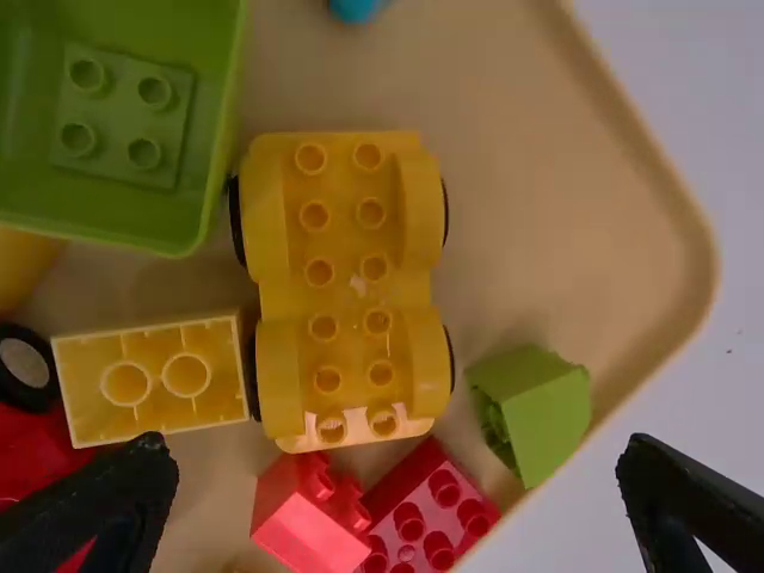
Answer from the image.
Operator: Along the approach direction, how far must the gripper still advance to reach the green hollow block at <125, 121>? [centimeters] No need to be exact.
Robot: Approximately 6 centimeters.
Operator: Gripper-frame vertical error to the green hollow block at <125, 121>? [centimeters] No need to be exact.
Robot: The up/down move of the end effector in its own frame that lines it up with the green hollow block at <125, 121> is 6 centimeters up.
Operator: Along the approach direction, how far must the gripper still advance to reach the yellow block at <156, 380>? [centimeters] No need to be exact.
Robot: Approximately 4 centimeters.
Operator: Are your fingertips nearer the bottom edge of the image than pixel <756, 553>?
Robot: No.
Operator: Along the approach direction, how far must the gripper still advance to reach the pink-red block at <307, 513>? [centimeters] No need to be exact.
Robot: Approximately 2 centimeters.
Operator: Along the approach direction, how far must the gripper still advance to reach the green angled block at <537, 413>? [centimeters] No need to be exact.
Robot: Approximately 5 centimeters.
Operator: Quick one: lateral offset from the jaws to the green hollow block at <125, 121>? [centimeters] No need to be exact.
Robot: Estimate: 7 centimeters to the left.
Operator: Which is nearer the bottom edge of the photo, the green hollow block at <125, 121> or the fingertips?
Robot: The fingertips are closer to the bottom edge than the green hollow block at <125, 121>.
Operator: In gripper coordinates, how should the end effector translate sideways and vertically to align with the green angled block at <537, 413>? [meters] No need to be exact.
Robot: Move the gripper 0.05 meters to the right and 0.03 meters down.
